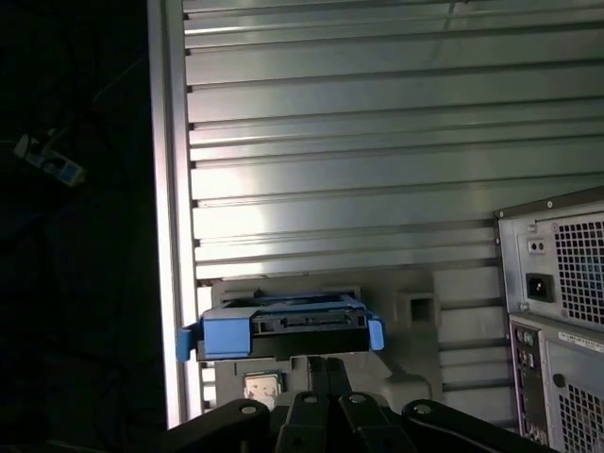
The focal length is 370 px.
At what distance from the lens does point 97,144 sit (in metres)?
1.216

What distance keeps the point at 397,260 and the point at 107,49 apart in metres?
1.313

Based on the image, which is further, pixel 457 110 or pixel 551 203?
pixel 457 110

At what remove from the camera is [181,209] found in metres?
0.375

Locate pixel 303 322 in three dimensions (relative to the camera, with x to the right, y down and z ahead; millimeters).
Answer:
(1, 53, 216)

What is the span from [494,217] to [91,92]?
1315 millimetres

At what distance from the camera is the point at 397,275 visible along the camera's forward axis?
368mm

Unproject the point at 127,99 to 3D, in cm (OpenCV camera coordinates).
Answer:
(-57.8, -43.8, 122.9)

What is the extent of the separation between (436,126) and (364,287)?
180mm

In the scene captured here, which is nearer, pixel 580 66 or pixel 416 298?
pixel 416 298

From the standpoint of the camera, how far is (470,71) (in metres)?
0.385

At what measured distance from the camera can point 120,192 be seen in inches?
47.57

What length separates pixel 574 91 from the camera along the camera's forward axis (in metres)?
0.384

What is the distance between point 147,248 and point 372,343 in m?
1.129

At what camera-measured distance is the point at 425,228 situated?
0.375m

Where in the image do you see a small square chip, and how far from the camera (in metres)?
(262, 387), 0.345 metres

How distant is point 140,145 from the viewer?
122.0cm
